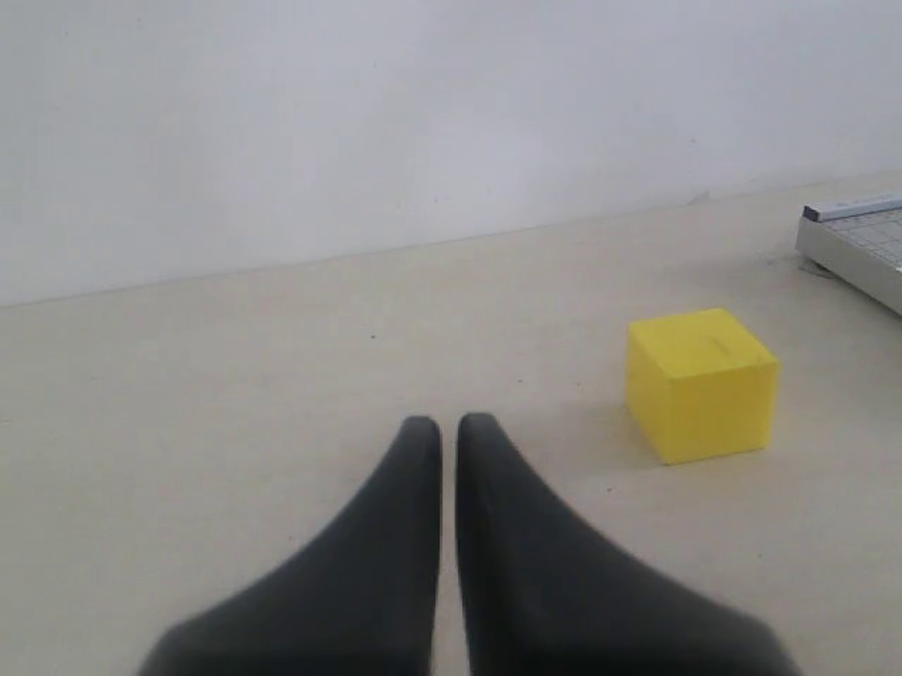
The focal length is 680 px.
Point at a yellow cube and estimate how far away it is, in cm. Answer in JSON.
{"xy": [699, 373], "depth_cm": 36.3}
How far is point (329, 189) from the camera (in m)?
0.652
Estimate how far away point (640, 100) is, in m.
0.654
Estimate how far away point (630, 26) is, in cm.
61.8
